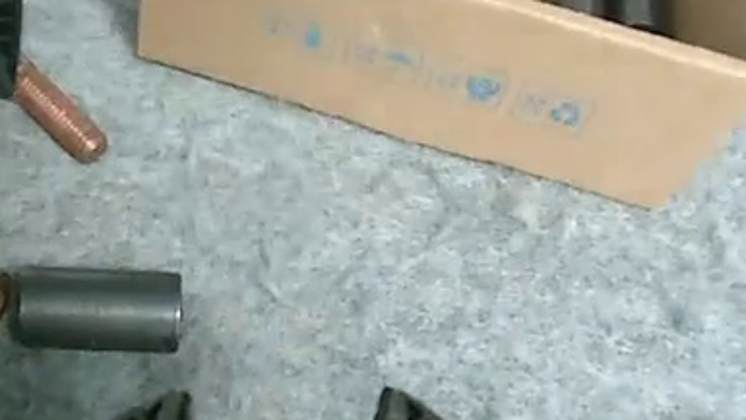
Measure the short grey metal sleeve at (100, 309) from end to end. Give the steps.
True size ≈ 3.4 cm
Edge pixels: (16, 307), (181, 312)
Size in the image = √((181 − 16)² + (312 − 307)²) = 165 px
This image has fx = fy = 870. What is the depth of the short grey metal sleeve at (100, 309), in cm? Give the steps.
Distance from the camera = focal length × true size ÷ size in the image = 870 × 3.4 ÷ 165 = 17.9 cm
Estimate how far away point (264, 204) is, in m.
0.223
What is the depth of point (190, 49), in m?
0.235
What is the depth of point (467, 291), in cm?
21.8
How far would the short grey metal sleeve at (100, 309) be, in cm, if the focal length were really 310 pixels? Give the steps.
Distance from the camera = focal length × true size ÷ size in the image = 310 × 3.4 ÷ 165 = 6.4 cm
